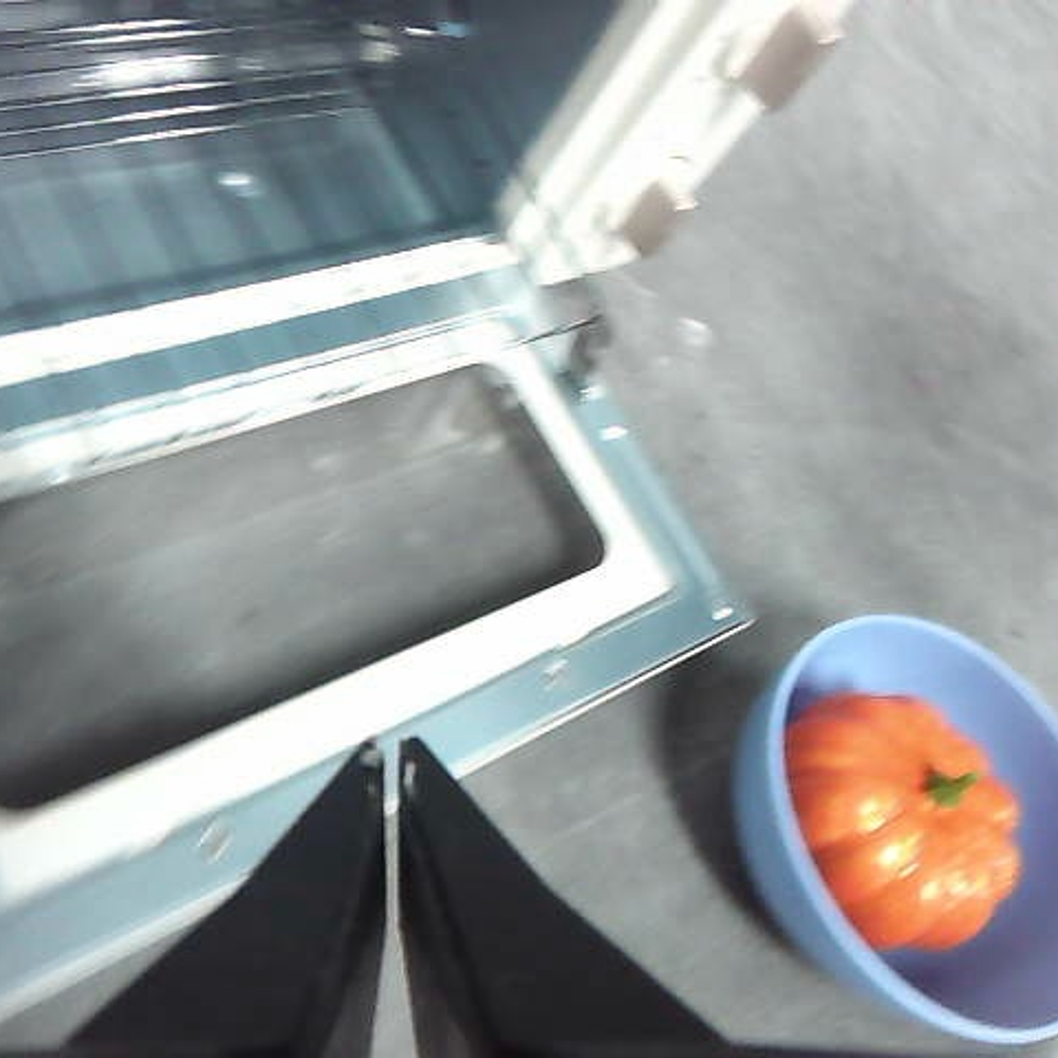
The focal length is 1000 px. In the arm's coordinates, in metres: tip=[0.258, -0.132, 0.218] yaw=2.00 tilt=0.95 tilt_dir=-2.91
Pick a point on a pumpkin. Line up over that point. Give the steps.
Pumpkin: pixel (902, 821)
Going straight down, the gripper lands at: (208, 999)
Offset right in the picture ≈ 0.206 m
Offset up in the picture ≈ 0.052 m
Picture right, in the arm's axes = (cos(yaw), sin(yaw)) = (cos(2.00), sin(2.00)) = (-0.416, 0.909)
Picture up, in the arm's axes = (-sin(yaw), cos(yaw)) = (-0.909, -0.416)
Move = offset right × picture right + offset up × picture up = 0.206 × (-0.416, 0.909) + 0.052 × (-0.909, -0.416) = (-0.133, 0.166) m
Goal = tip + move = (0.258, -0.132) + (-0.133, 0.166) = (0.125, 0.034) m
Length of the move = √((-0.133)² + 0.166²) = 0.213 m
Lined up before the move (within 0.02 m)? 0.213 ≥ 0.02, so no
